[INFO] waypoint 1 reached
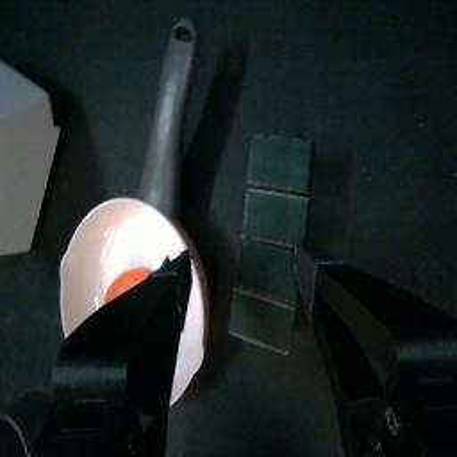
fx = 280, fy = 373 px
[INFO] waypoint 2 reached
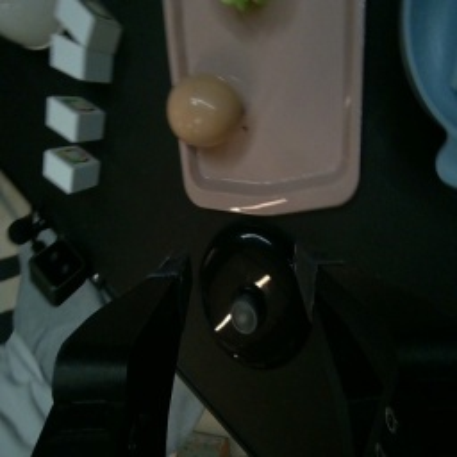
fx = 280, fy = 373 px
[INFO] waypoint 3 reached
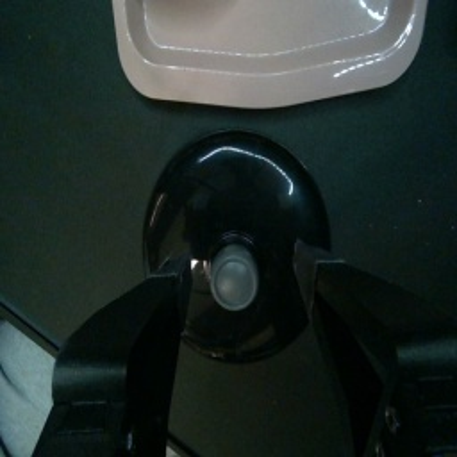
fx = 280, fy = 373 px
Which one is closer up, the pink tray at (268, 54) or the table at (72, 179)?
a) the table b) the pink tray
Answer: b)
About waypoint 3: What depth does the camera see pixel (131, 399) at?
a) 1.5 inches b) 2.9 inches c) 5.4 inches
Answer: b)
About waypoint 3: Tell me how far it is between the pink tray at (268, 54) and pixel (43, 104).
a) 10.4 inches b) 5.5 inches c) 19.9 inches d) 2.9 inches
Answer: b)
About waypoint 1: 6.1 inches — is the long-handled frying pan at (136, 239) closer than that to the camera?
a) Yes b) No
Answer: b)
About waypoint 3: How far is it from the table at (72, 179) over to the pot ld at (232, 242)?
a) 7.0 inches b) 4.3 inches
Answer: b)
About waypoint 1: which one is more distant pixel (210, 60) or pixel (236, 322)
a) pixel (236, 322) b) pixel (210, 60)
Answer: b)
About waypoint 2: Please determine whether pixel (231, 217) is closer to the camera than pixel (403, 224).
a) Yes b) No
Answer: b)
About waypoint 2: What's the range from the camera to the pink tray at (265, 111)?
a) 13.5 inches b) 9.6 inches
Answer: b)
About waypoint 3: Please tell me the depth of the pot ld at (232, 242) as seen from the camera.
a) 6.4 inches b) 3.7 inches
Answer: a)
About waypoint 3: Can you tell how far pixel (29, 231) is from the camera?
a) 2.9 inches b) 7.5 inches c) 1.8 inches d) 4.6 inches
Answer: b)
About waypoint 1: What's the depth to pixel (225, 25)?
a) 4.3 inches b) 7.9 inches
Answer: b)
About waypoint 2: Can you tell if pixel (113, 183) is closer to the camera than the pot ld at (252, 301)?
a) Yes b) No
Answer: b)
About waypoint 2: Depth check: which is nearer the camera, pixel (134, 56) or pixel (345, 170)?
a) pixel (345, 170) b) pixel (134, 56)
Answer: a)
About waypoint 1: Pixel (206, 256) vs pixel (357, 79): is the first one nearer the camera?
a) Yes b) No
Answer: b)
